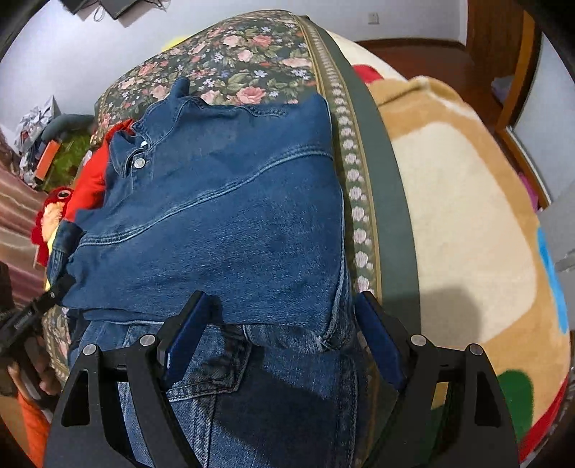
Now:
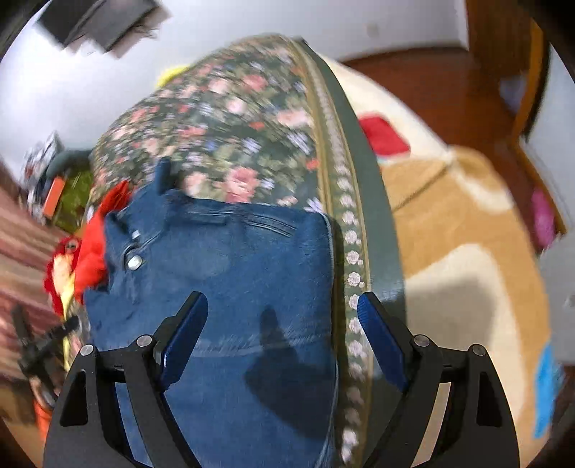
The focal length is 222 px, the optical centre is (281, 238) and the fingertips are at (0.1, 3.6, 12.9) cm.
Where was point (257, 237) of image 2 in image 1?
[264, 121]
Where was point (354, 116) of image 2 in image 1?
[348, 63]
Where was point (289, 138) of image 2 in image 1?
[292, 72]
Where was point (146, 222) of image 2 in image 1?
[156, 127]
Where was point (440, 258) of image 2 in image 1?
[418, 128]
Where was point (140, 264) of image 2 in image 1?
[144, 164]
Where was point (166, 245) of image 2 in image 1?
[174, 141]
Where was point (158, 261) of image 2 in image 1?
[164, 156]
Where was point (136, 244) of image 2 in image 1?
[142, 149]
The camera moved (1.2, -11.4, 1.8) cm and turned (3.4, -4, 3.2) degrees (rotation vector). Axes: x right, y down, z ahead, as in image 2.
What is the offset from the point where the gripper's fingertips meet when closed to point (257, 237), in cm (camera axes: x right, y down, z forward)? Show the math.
In image 1: (264, 121)
Lens distortion: too large to triangulate
Estimated depth ≈ 21.0 cm
Right of the camera = (x - centre x) × depth / focal length = (257 - 281) × 21.0 / 222 = -2.3 cm
Down from the camera = (y - centre y) × depth / focal length = (237 - 238) × 21.0 / 222 = -0.1 cm
From the fingertips = (right, down, depth) - fingertips = (-2.3, -0.1, 21.0) - (0.1, 3.6, 12.9) = (-2.4, -3.7, 8.1) cm
Between the fingers? no
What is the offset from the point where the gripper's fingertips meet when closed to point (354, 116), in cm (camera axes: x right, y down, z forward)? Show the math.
In image 1: (348, 63)
Lens distortion: too large to triangulate
Estimated depth ≈ 26.0 cm
Right of the camera ≈ 10.1 cm
Down from the camera ≈ -16.7 cm
From the fingertips = (right, down, depth) - fingertips = (10.1, -16.7, 26.0) - (0.1, 3.6, 12.9) = (10.0, -20.3, 13.1) cm
Between the fingers? no
